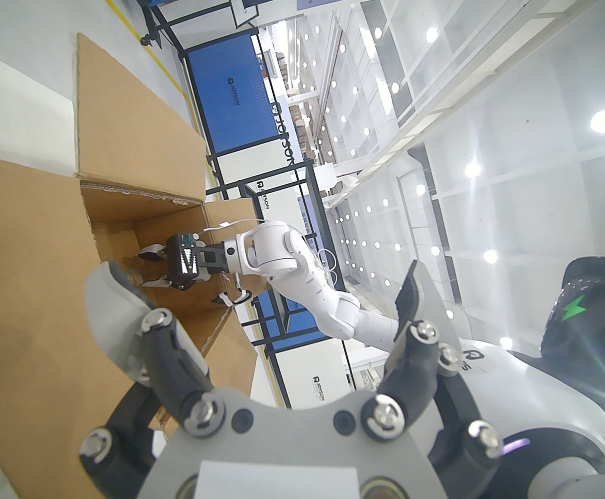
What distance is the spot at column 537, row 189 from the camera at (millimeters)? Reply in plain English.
The spot at column 537, row 189 appears at a camera distance of 3846 millimeters.
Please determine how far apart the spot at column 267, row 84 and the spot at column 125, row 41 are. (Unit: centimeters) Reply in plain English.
The Euclidean distance from the spot at column 267, row 84 to the spot at column 125, row 41 measures 174.4 centimeters.
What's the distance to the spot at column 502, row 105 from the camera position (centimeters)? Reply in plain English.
From where the picture was taken, the spot at column 502, row 105 is about 394.7 centimeters away.
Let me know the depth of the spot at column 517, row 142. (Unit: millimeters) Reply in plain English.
The range from the camera to the spot at column 517, row 142 is 3960 millimeters.
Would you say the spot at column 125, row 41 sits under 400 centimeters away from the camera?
yes
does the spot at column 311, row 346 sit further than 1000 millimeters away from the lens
yes
